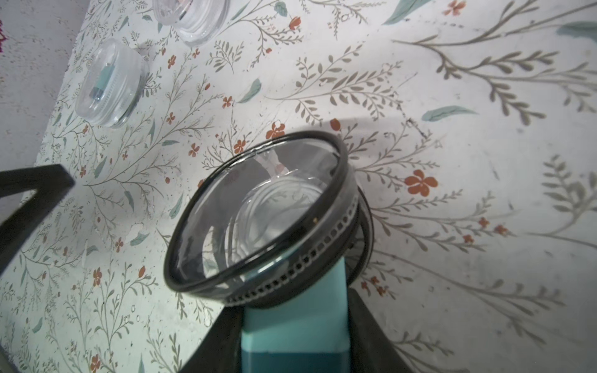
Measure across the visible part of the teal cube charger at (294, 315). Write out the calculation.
Physical size: about 3.7 cm
Endpoints: (243, 316), (347, 314)
Size in the image = sqrt((347 - 243)^2 + (316 - 314)^2) = 104 px
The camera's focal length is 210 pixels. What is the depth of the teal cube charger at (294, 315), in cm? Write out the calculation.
Distance from the camera = focal length * physical size / size in the image = 210 * 3.7 / 104 = 7.5 cm
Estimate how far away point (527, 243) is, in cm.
9.1
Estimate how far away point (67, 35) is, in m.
0.51
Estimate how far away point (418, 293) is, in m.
0.10
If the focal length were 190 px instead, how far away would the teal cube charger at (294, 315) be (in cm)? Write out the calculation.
Distance from the camera = focal length * physical size / size in the image = 190 * 3.7 / 104 = 6.8 cm
